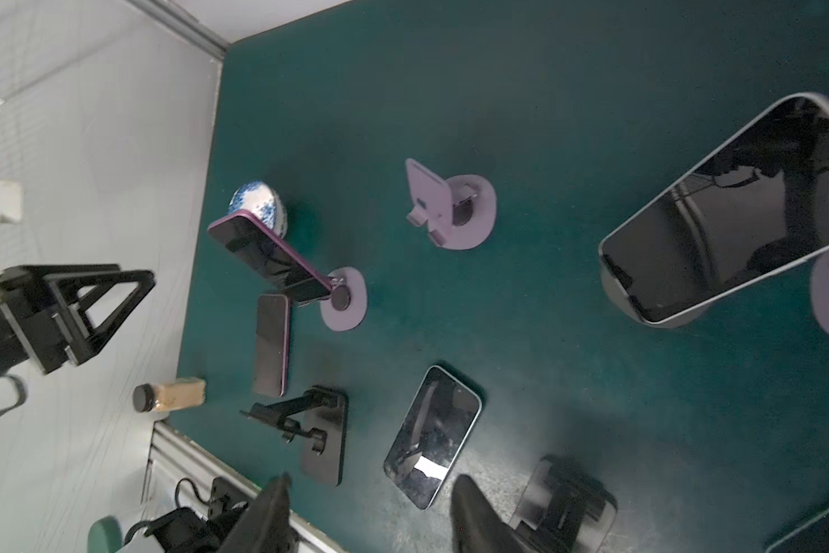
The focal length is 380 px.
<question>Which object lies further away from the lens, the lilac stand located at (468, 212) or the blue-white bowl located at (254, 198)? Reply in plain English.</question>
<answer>Comparing how far the lilac stand located at (468, 212) and the blue-white bowl located at (254, 198) are from the camera, the farther is the blue-white bowl.</answer>
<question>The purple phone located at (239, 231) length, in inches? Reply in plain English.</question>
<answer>The estimate for the length of the purple phone located at (239, 231) is 5.9 in.</answer>
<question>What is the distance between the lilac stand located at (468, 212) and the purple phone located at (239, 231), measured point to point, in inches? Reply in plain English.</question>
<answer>The distance from the lilac stand located at (468, 212) to the purple phone located at (239, 231) is 10.1 in.</answer>
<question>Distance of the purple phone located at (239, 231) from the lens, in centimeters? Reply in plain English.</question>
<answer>The depth of the purple phone located at (239, 231) is 39.7 cm.</answer>
